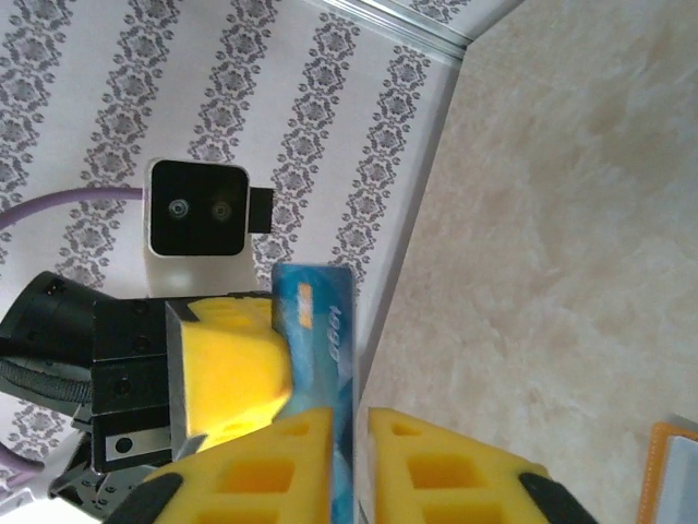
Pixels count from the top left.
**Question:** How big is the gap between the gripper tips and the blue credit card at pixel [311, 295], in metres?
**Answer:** Around 0.032 metres

